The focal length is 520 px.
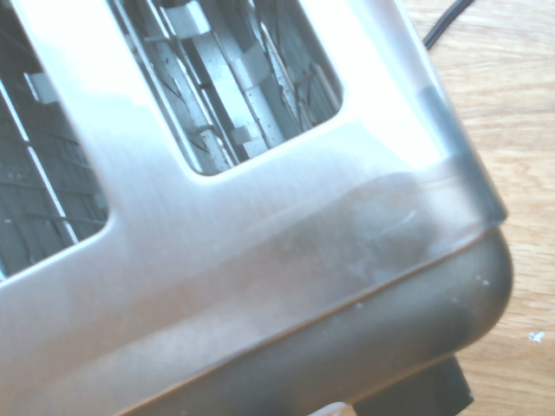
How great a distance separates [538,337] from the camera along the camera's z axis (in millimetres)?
280

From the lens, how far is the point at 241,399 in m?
0.11

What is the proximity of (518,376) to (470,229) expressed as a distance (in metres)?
0.21

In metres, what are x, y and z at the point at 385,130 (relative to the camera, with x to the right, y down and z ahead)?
(0.022, -0.015, 0.110)

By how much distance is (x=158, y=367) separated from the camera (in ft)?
0.36

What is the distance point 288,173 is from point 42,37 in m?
0.06

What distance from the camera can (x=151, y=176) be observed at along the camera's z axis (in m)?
0.11

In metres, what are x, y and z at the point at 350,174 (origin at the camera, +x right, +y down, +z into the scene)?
(0.015, -0.006, 0.109)

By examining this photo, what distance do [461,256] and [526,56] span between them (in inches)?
8.59

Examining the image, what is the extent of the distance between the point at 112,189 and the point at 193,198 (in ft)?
0.06

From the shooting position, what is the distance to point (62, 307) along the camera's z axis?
11.0 centimetres

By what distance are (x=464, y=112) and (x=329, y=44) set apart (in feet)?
0.64

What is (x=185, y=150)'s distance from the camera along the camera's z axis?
113mm

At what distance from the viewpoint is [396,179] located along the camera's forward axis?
4.30 inches

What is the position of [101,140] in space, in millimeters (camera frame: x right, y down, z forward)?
(-37, -13, 111)

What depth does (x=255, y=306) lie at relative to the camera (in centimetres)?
10.9

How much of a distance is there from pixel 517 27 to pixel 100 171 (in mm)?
257

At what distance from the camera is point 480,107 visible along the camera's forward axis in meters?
0.28
